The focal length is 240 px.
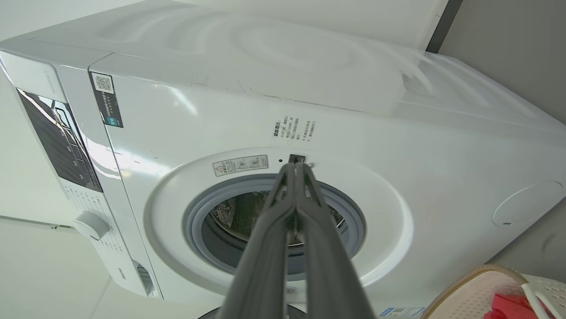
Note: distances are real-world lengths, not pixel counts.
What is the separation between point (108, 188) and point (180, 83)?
22.5cm

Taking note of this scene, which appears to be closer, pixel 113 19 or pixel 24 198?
pixel 113 19

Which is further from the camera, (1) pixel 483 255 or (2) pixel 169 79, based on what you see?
(1) pixel 483 255

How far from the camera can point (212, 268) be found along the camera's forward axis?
1.799 feet

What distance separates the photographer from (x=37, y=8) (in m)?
0.701

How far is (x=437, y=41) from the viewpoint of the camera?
2.518ft

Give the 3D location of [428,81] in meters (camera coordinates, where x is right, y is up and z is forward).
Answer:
(0.274, 0.148, 0.444)

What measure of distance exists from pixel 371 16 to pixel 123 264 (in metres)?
0.936

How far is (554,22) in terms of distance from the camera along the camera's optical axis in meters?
0.426

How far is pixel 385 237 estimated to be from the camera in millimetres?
463

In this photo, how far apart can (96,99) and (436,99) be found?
1.491ft

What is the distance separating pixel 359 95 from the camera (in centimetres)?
31.8

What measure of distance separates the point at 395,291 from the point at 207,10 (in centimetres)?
83.2

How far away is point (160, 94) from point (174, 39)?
0.153m

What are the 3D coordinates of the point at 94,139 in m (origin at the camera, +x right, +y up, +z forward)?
(-0.240, 0.025, 0.311)

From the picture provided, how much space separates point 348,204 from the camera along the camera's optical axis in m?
0.398

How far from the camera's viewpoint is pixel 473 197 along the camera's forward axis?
0.361 metres

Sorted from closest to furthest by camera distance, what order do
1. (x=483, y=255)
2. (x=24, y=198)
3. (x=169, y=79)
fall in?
1. (x=169, y=79)
2. (x=483, y=255)
3. (x=24, y=198)

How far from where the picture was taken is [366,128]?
0.286 meters

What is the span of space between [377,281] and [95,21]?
0.713 meters

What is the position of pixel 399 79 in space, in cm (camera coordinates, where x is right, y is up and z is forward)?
(20.2, 13.9, 41.3)

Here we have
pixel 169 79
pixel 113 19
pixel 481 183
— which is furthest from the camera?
pixel 113 19

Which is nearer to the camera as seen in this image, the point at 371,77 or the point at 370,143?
the point at 370,143
